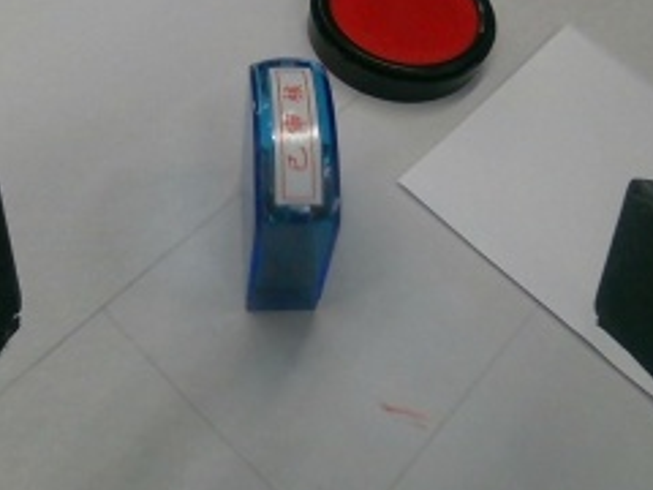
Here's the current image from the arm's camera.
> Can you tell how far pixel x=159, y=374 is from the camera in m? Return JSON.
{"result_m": 0.161}
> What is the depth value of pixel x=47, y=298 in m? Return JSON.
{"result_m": 0.165}
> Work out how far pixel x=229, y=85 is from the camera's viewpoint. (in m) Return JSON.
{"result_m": 0.209}
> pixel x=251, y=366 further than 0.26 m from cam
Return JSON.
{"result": false}
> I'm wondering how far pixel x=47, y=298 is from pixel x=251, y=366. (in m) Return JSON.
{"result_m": 0.063}
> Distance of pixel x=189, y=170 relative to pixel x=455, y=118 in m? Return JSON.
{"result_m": 0.097}
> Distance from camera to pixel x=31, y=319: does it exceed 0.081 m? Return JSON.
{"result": true}
